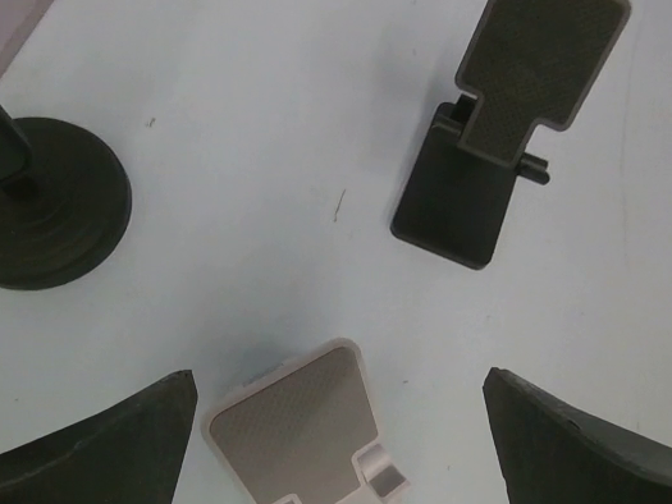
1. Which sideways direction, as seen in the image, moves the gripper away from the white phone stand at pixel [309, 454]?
Right
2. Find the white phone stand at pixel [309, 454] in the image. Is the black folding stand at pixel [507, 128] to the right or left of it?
Right
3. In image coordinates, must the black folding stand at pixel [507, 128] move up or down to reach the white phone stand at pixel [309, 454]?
Down
